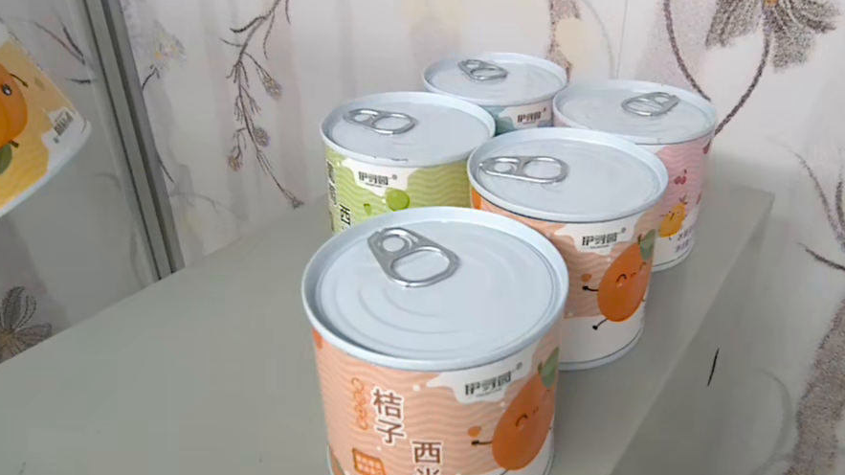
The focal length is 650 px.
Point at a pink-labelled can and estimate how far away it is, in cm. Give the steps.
Location: (438, 287)
Endpoints: (319, 372), (557, 372)
Span in the image = 557 - 319 = 238 px
Real span ≈ 6.4 cm
Distance = focal length × real span / span in the image = 650 × 6.4 / 238 = 17.5 cm
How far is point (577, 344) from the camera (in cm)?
24.1
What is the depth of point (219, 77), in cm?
72.4
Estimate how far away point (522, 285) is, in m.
0.18
